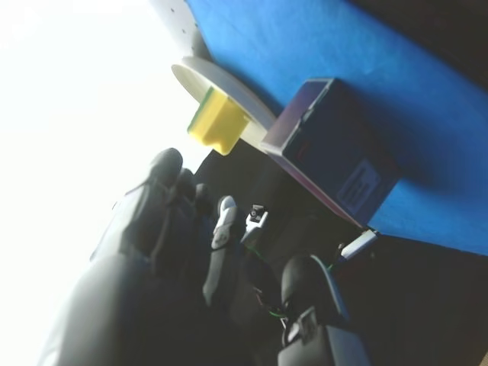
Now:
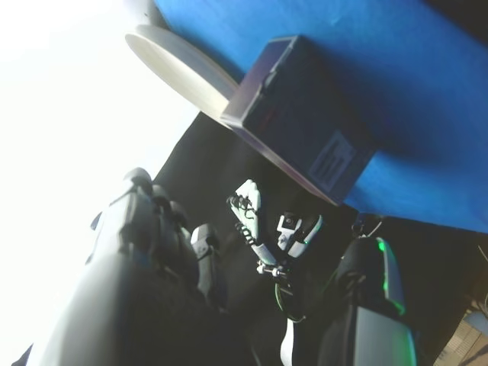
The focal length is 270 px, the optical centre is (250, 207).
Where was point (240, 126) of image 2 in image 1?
[279, 154]
